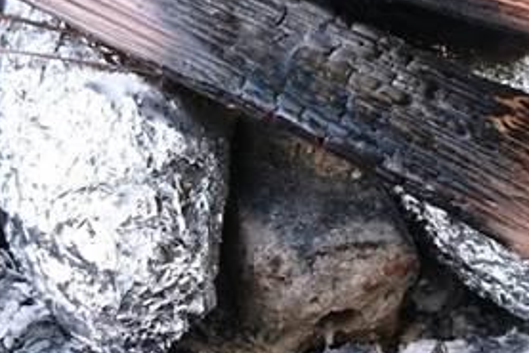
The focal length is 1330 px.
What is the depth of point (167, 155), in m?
0.489
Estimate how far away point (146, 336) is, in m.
0.482
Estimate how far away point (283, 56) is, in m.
0.496
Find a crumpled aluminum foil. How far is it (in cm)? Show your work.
Position in the image: (105, 189)
Endpoints: (18, 2), (170, 342)
Size in the image = sqrt((170 - 18)^2 + (342 - 2)^2) = 372 px
True size: about 13.7 cm
Depth = focal length * true size / size in the image = 1330 * 13.7 / 372 = 49.0 cm
